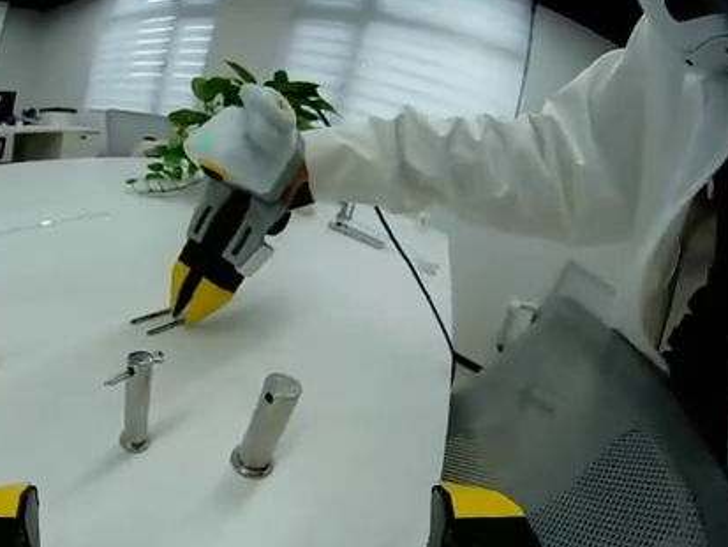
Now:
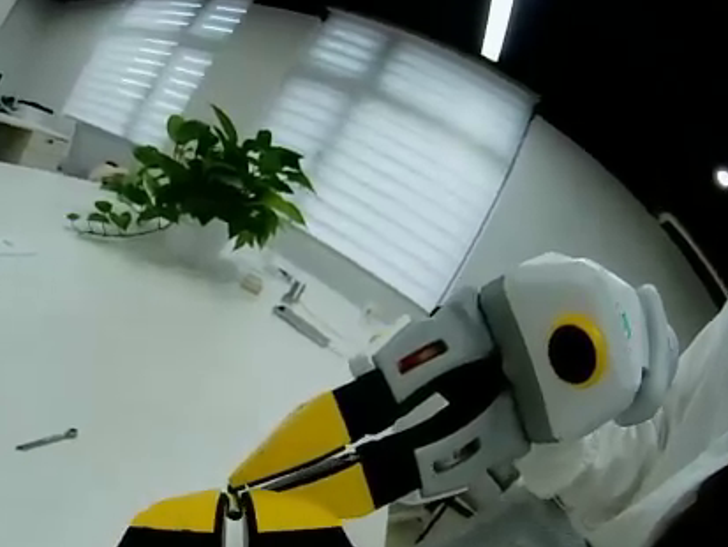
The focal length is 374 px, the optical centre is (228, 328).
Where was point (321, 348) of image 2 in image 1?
[378, 250]
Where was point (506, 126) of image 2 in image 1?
[512, 21]
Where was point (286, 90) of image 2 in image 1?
[293, 33]
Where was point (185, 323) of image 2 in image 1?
hidden
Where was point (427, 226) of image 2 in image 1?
hidden
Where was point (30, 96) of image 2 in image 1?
[50, 102]
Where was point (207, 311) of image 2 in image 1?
hidden
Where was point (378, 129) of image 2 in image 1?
[390, 49]
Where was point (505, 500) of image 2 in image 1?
[543, 316]
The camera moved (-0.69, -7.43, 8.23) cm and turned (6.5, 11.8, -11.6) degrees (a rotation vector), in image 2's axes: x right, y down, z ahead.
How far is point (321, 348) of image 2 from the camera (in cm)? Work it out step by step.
Match in image 1: (378, 250)
Lens distortion: too large to triangulate
Depth ≈ 80.8 cm
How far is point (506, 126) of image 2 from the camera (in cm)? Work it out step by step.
Match in image 1: (512, 21)
Lens distortion: too large to triangulate
Depth ≈ 169.8 cm
